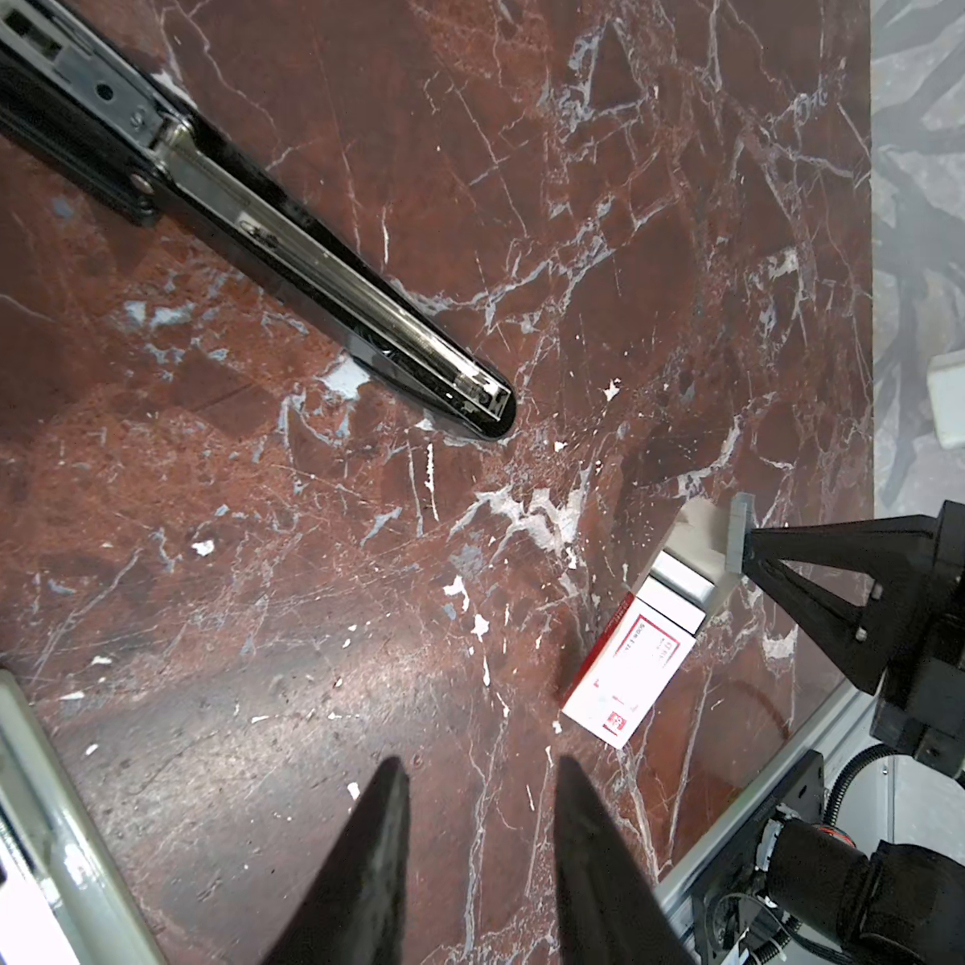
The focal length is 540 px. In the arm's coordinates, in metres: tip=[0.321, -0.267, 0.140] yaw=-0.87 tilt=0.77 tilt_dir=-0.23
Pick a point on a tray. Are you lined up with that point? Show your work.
Tray: pixel (412, 335)
Where the gripper would land if it went straight down: (254, 621)
Error right in the picture ≈ 0.050 m
Error up in the picture ≈ 0.096 m
Picture right, in the arm's axes = (cos(yaw), sin(yaw)) = (cos(-0.87), sin(-0.87)) = (0.645, -0.764)
Picture up, in the arm's axes = (-sin(yaw), cos(yaw)) = (0.764, 0.645)
Move = error right × picture right + error up × picture up = 0.050 × (0.645, -0.764) + 0.096 × (0.764, 0.645) = (0.106, 0.024) m
Goal = tip + move = (0.321, -0.267) + (0.106, 0.024) = (0.427, -0.243) m
Length of the move = √(0.106² + 0.024²) = 0.109 m
Lined up (within 0.02 m)? 0.109 ≥ 0.02, so no
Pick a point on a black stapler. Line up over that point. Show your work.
Black stapler: pixel (296, 250)
Where the gripper would land if it went straight down: (254, 621)
Error right in the picture ≈ 0.007 m
Error up in the picture ≈ 0.117 m
Picture right, in the arm's axes = (cos(yaw), sin(yaw)) = (cos(-0.87), sin(-0.87)) = (0.645, -0.764)
Picture up, in the arm's axes = (-sin(yaw), cos(yaw)) = (0.764, 0.645)
Move = error right × picture right + error up × picture up = 0.007 × (0.645, -0.764) + 0.117 × (0.764, 0.645) = (0.094, 0.070) m
Goal = tip + move = (0.321, -0.267) + (0.094, 0.070) = (0.415, -0.197) m
Length of the move = √(0.094² + 0.070²) = 0.117 m
Lined up to begin with (within 0.02 m)? 0.117 ≥ 0.02, so no
